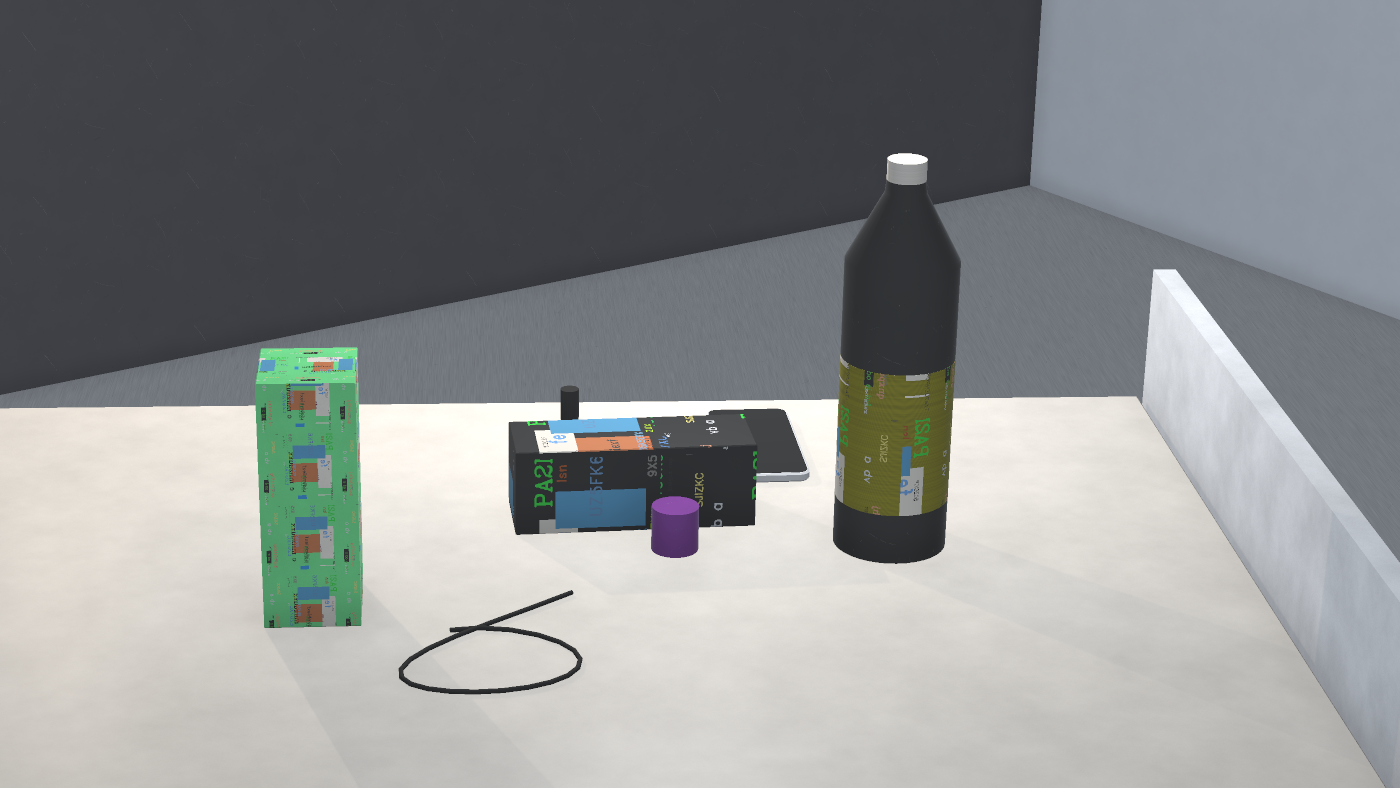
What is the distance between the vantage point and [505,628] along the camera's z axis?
6.593 feet

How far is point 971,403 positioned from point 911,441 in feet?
1.214

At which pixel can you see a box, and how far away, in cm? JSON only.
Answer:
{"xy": [629, 471], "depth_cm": 216.7}

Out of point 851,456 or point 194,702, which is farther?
point 851,456

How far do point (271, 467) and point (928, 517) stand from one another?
0.510m

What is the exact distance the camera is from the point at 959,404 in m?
2.459

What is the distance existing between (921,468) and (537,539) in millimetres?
306

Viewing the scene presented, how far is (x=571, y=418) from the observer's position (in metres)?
2.399

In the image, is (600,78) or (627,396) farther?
(600,78)

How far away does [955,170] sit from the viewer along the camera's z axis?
5.667m

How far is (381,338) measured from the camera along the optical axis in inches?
190.81

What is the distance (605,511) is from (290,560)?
28.9 cm

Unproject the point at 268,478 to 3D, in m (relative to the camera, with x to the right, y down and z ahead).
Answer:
(-0.306, 0.060, 1.967)

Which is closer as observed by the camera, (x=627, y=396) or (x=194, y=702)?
(x=194, y=702)

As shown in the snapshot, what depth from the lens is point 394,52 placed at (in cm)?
479.9

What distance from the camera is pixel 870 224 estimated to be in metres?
2.075

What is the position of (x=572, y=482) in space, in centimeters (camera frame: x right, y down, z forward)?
(-9.9, 6.9, 216.3)

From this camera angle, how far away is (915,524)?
2.129 m
